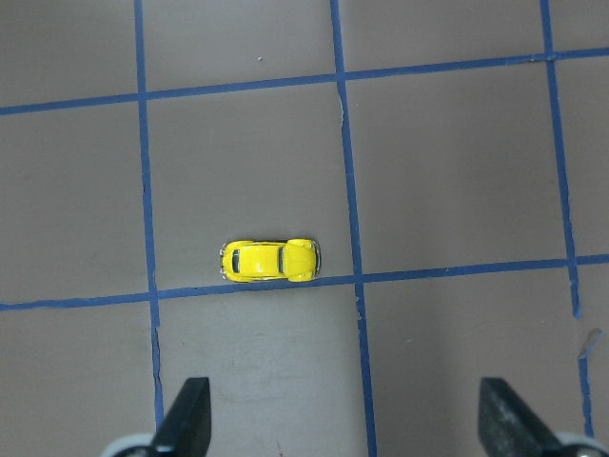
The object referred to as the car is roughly 11.1cm long.
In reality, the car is 4.2cm wide.
